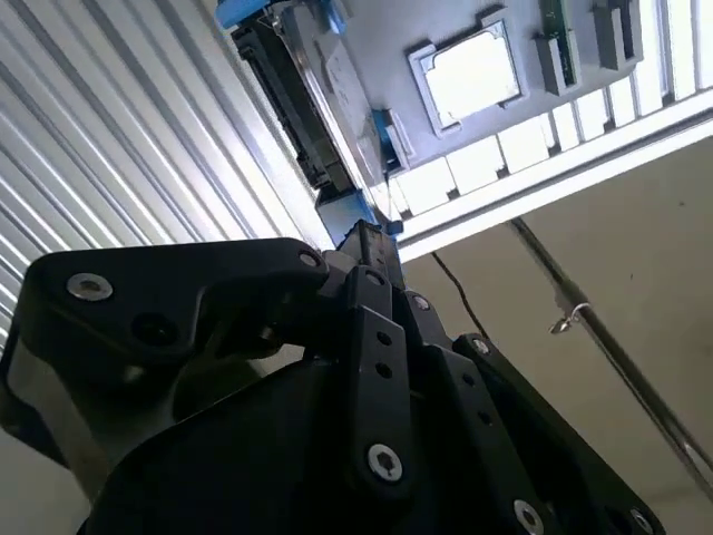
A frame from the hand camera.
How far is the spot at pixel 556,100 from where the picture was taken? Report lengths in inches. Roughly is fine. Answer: Depth: 11 inches.
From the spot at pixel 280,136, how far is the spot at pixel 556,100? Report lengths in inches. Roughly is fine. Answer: Just about 7 inches.
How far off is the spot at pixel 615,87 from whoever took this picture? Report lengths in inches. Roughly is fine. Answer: That's 12 inches.
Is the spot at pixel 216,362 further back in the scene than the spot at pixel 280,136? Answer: no
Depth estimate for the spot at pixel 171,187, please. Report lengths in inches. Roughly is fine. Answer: Looks like 13 inches.
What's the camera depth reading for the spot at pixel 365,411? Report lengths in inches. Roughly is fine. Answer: Approximately 3 inches.
